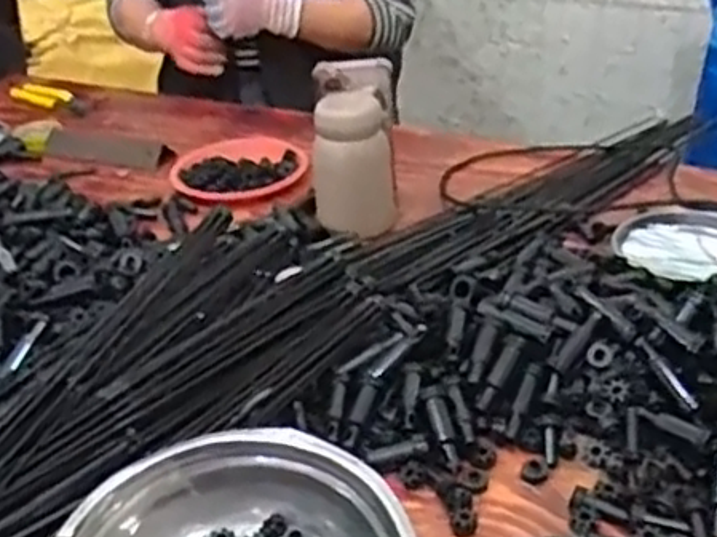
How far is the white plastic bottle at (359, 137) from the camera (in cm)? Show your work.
Edges: (351, 60), (358, 237)
Actual size ~ 18.3 cm
Apparent size = sqrt((358 - 351)**2 + (237 - 60)**2) = 177 px
Focal length ~ 970 px
Depth = focal length * actual size / apparent size = 970 * 18.3 / 177 = 100.3 cm
